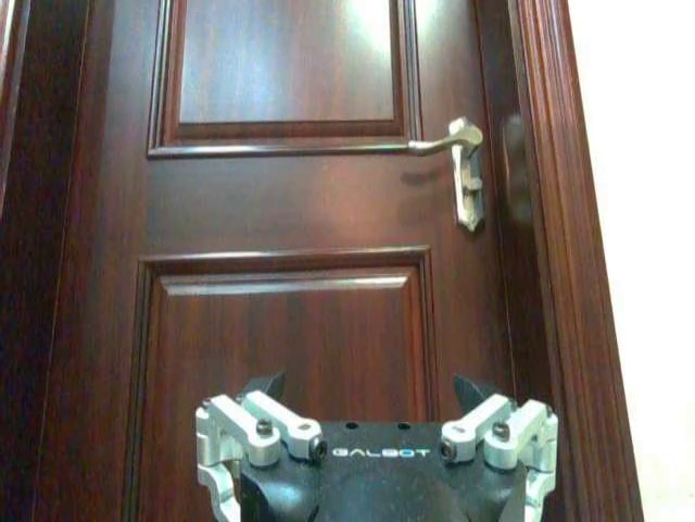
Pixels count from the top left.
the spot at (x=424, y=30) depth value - 63.6 cm
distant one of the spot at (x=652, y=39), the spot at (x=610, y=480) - The spot at (x=652, y=39)
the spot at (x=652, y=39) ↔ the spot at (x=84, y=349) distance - 91.6 cm
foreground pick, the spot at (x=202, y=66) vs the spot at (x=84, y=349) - The spot at (x=84, y=349)
